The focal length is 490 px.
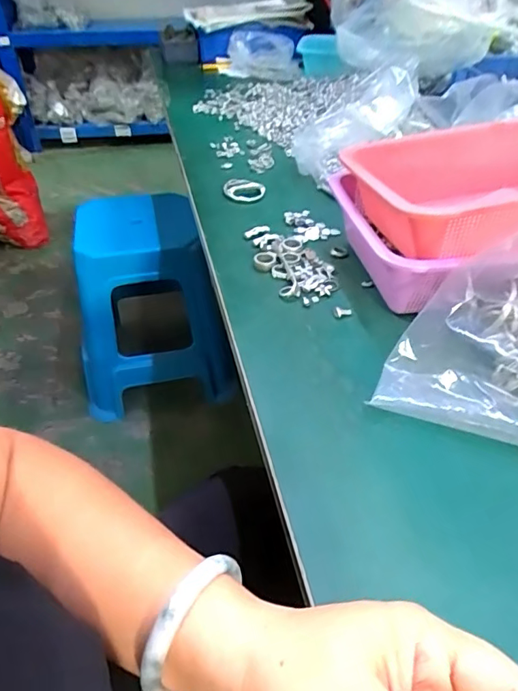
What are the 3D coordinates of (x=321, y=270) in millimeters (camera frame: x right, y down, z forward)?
(72, -86, 566)

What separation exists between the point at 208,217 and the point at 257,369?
1.084 feet

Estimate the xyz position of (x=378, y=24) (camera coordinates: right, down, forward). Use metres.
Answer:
(0.293, -0.787, 1.200)

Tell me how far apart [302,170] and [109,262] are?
1.699 feet

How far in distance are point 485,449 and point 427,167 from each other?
0.382m

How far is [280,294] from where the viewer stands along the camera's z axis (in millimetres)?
531

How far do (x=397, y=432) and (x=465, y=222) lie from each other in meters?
0.187

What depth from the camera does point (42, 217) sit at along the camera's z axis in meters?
1.969

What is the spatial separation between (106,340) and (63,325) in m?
0.458

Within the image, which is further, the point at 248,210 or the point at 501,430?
the point at 248,210

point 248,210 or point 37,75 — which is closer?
point 248,210

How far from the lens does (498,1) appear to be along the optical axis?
141.4 centimetres

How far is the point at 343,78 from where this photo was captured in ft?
3.711

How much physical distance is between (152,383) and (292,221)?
75.3 cm

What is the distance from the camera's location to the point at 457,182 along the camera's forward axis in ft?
2.082

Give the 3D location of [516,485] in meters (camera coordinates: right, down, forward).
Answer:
(0.186, 0.101, 0.354)

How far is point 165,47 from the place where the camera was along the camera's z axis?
1267 millimetres

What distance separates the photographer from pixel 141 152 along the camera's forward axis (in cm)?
265.2

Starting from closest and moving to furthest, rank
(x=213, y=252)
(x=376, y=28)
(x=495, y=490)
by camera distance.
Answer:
(x=495, y=490)
(x=213, y=252)
(x=376, y=28)

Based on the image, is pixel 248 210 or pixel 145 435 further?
pixel 145 435

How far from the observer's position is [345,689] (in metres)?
0.176

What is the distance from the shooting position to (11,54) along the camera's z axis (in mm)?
2252

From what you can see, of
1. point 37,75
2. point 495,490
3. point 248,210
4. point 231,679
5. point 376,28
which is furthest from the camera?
point 37,75
